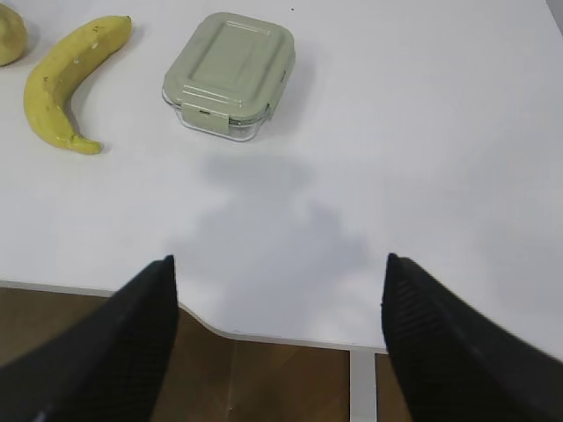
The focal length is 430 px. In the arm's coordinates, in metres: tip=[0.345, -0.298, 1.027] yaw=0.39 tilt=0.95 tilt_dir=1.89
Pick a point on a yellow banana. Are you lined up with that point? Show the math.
Yellow banana: at (79, 53)
Going straight down, the gripper lands at: (245, 384)
Gap right in the picture: about -0.177 m
Gap up in the picture: about 0.313 m
Picture right, in the arm's axes = (cos(yaw), sin(yaw)) = (cos(0.39), sin(0.39)) = (0.925, 0.380)
Picture up, in the arm's axes = (-sin(yaw), cos(yaw)) = (-0.380, 0.925)
Move = gap right * picture right + gap up * picture up = -0.177 * (0.925, 0.380) + 0.313 * (-0.380, 0.925) = (-0.283, 0.222) m
New position = tip + move = (0.345, -0.298) + (-0.283, 0.222) = (0.062, -0.076) m
Length of the move = sqrt((-0.283)^2 + 0.222^2) = 0.360 m
Lined up (within 0.02 m)? 0.360 >= 0.02, so no
